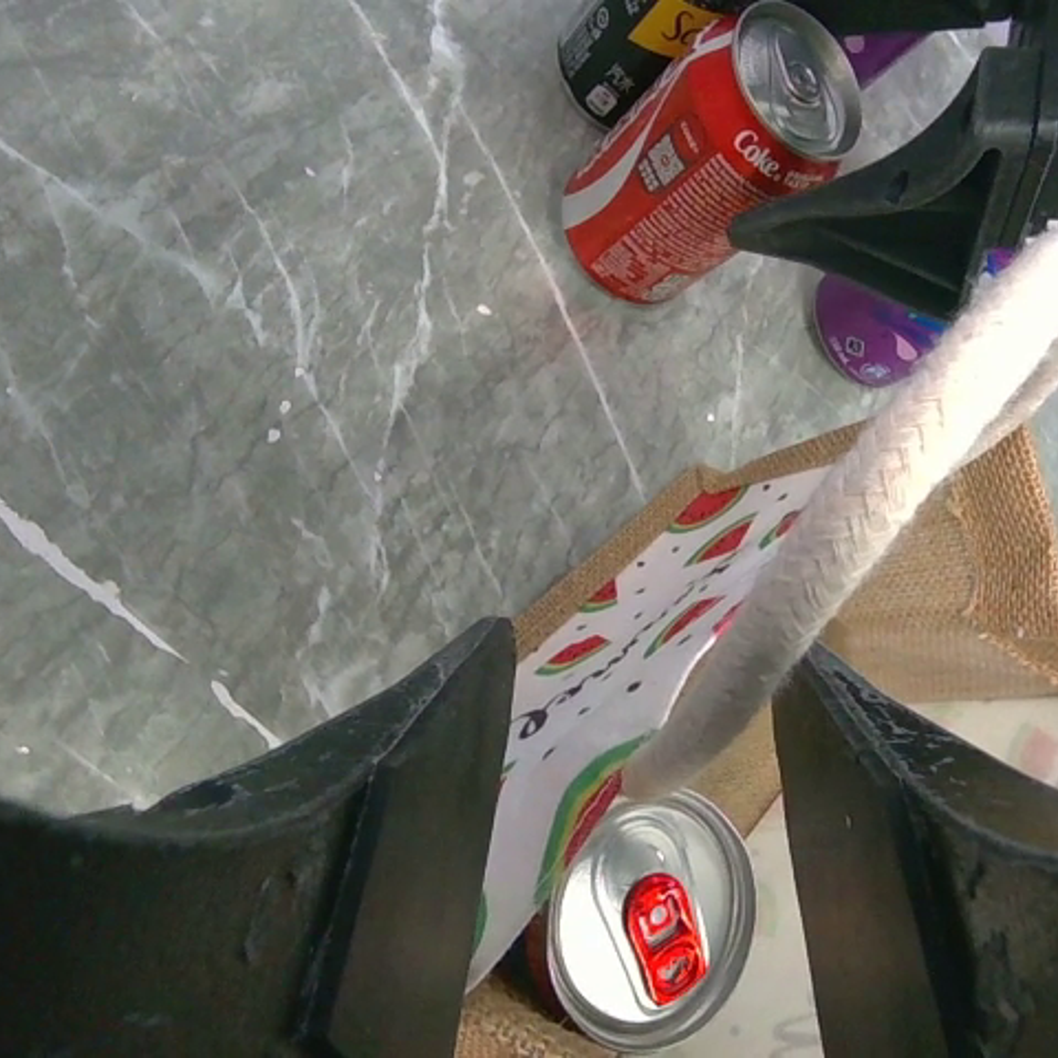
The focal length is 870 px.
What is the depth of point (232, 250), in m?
0.282
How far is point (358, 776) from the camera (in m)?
0.083
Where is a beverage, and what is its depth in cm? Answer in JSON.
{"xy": [620, 42], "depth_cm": 32.8}
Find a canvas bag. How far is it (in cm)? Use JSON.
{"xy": [957, 627], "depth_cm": 27.0}
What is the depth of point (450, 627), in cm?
30.0
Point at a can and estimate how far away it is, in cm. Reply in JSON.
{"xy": [748, 122], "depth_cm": 26.5}
